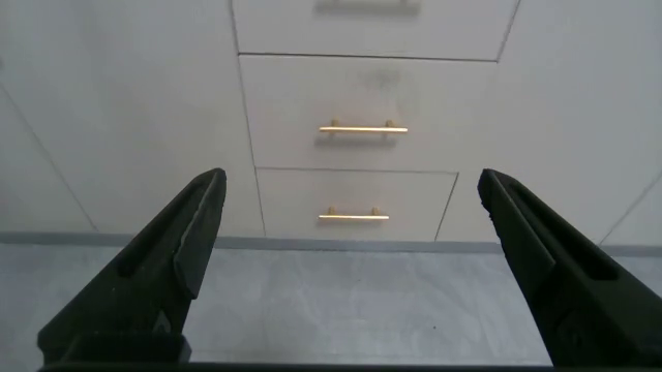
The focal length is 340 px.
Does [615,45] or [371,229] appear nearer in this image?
[615,45]

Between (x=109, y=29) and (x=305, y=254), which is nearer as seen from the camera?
(x=109, y=29)

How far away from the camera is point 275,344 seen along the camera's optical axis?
2.323 ft

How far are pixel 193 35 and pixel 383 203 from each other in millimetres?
502

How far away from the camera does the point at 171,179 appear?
0.72 meters

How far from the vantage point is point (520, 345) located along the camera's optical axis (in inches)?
29.65

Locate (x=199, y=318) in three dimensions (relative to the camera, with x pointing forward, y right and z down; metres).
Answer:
(0.747, -0.291, 0.297)

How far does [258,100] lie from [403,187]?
362 mm

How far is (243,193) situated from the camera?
75.0 centimetres

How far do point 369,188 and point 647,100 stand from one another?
53.1cm

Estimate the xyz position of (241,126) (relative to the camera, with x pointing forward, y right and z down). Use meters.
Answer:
(0.630, -0.165, -0.109)

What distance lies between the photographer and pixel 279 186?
0.74 meters

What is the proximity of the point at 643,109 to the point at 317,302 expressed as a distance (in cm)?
75.3

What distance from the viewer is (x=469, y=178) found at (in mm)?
734

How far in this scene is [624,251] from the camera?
3.084 ft

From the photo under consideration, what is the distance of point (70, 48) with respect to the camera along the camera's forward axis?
0.52 m

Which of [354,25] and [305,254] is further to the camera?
[305,254]

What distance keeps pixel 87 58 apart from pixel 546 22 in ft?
2.36

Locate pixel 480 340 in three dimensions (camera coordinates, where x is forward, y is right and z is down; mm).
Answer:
(751, 335, 348)

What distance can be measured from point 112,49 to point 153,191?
317 mm

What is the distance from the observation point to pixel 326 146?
0.66 meters
